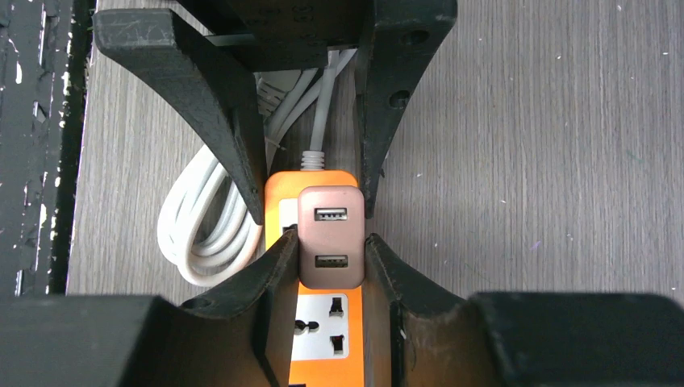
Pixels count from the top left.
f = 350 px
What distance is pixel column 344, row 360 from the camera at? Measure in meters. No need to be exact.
0.17 meters, roughly.
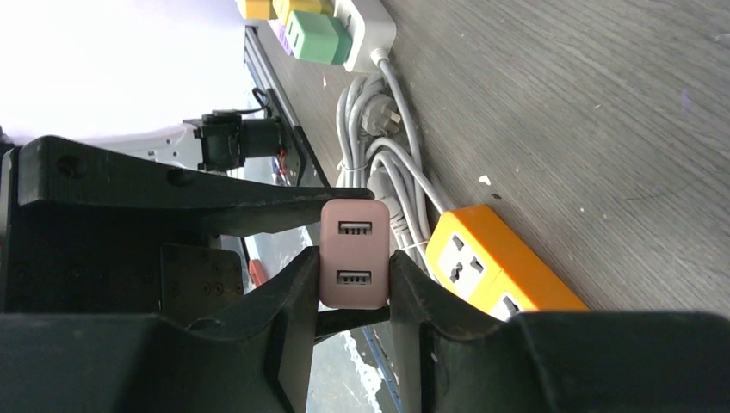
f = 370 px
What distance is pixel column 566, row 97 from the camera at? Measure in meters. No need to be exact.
0.19 meters, roughly.
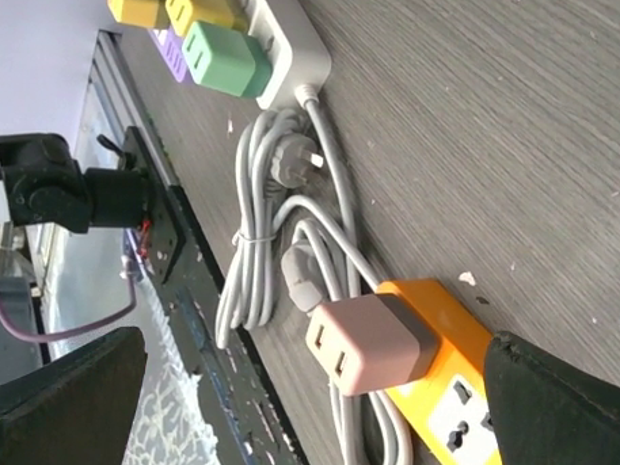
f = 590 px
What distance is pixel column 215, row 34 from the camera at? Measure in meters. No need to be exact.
0.37 meters, roughly.
